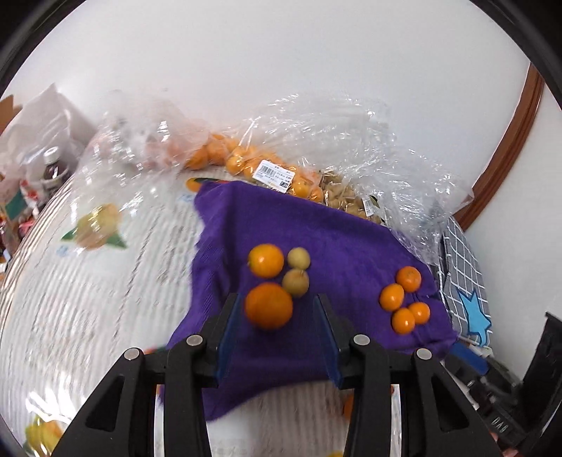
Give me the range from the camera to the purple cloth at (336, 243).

30.1 cm

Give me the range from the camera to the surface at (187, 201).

25.5 cm

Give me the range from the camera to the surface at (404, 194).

34.1 cm

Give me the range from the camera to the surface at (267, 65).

28.3 cm

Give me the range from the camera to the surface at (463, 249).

39.0 cm

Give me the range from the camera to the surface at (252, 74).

29.5 cm

